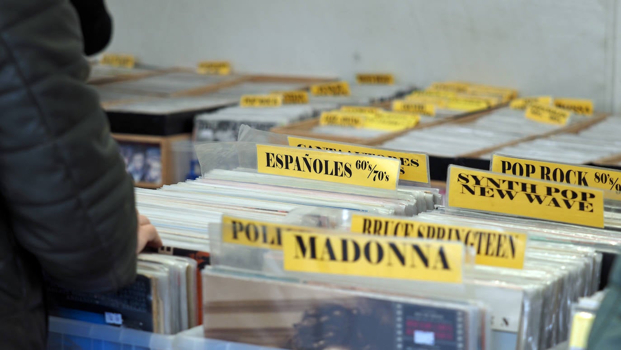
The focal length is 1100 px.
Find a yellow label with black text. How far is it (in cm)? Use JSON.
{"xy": [373, 257], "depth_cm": 118.6}
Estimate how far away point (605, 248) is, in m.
1.293
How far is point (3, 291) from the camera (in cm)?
118.3
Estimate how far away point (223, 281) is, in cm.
121.0
